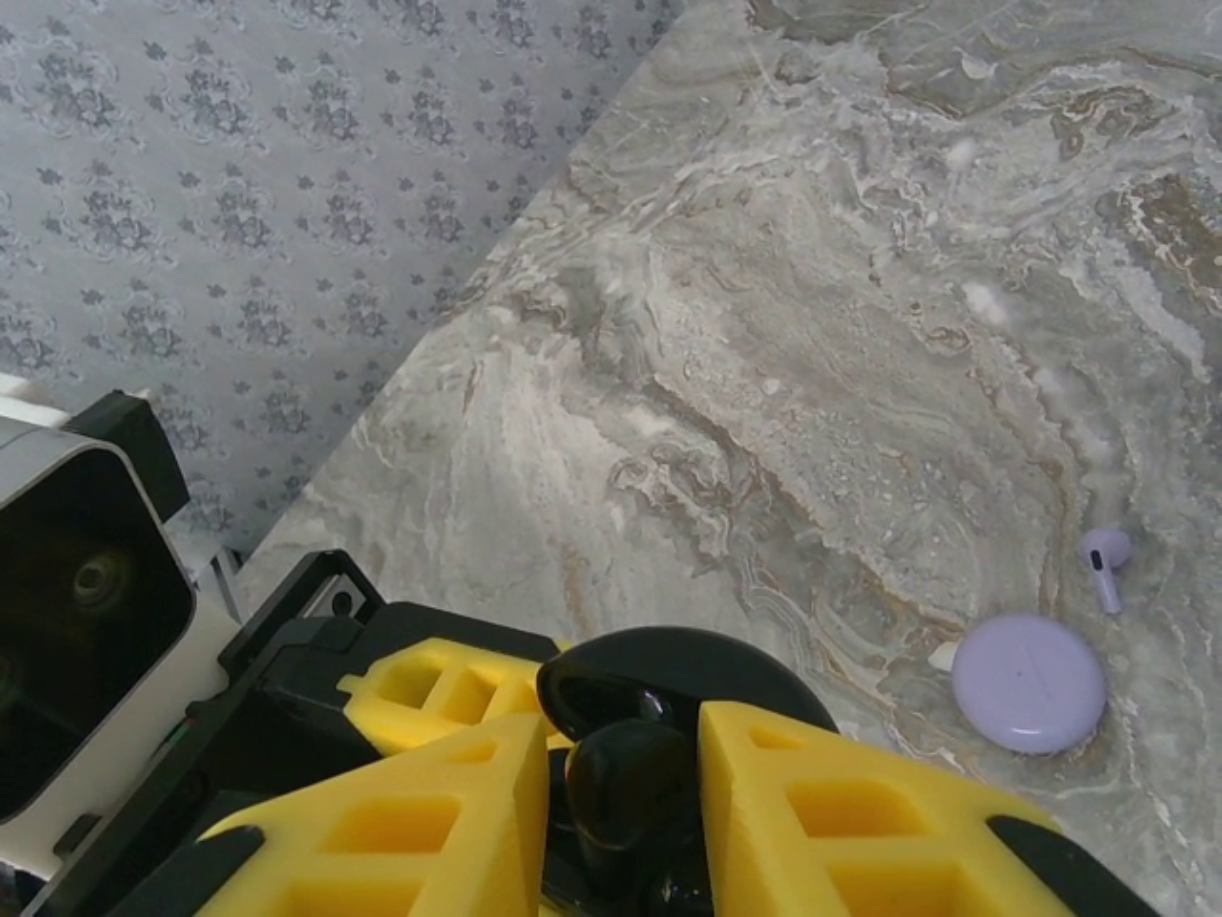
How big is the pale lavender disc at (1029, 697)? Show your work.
Actual size ≈ 4.9 cm
Edge pixels: (1029, 614), (1029, 753)
Size in the image = 753 − 614 = 139 px
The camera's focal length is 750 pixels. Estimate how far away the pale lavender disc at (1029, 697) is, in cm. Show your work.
Distance = focal length × actual size / size in the image = 750 × 4.9 / 139 = 26.4 cm
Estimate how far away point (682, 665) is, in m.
0.108
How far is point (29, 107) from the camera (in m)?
0.501
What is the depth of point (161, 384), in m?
0.613
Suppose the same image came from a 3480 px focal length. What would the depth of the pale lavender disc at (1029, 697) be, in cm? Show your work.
Distance = focal length × actual size / size in the image = 3480 × 4.9 / 139 = 122.7 cm
